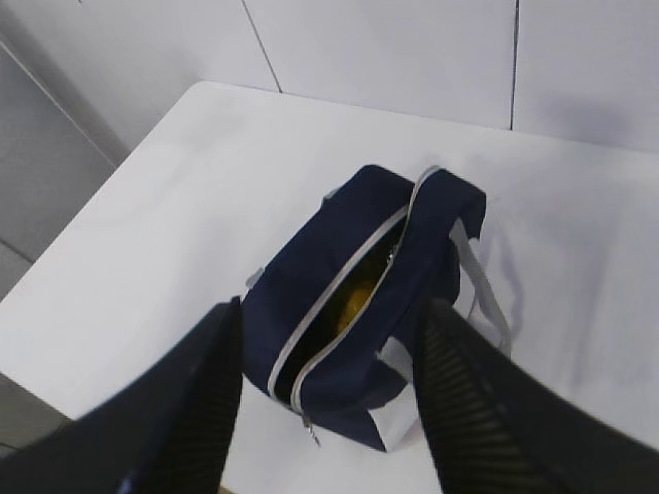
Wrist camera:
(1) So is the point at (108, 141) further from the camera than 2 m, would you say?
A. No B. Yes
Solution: A.
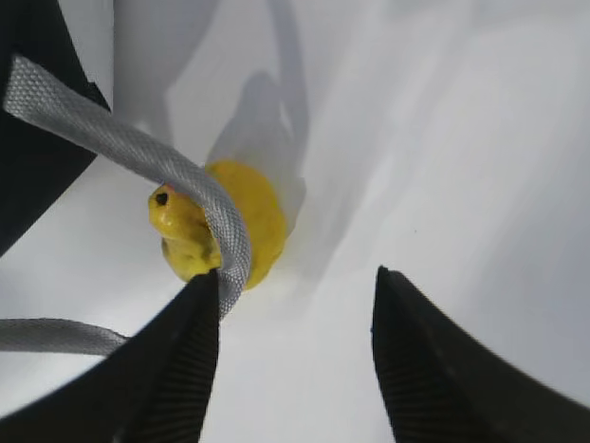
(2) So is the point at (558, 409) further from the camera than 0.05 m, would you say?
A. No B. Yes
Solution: B.
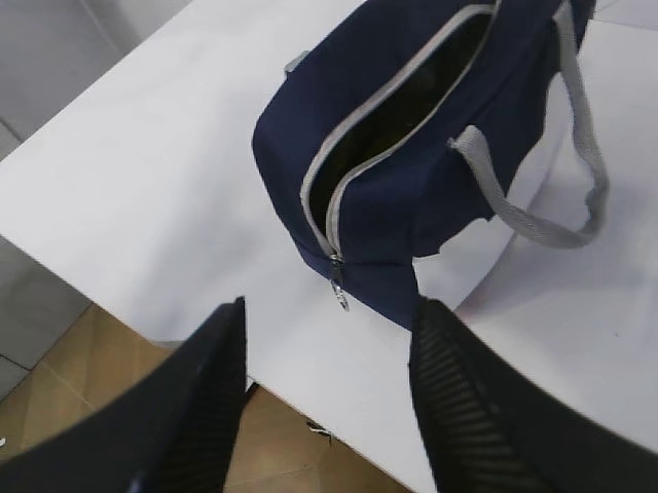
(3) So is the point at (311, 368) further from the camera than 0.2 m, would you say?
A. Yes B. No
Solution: A.
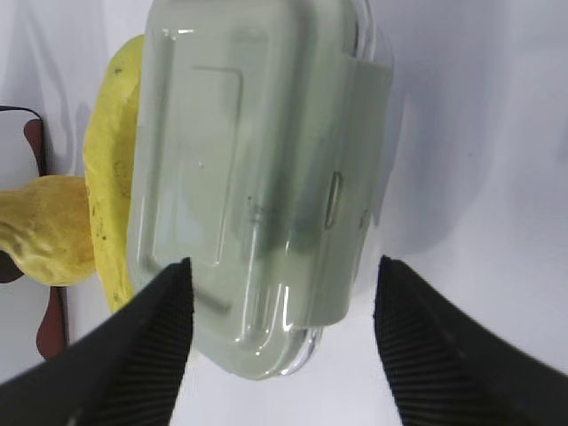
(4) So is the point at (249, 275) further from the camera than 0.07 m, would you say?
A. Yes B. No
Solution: A.
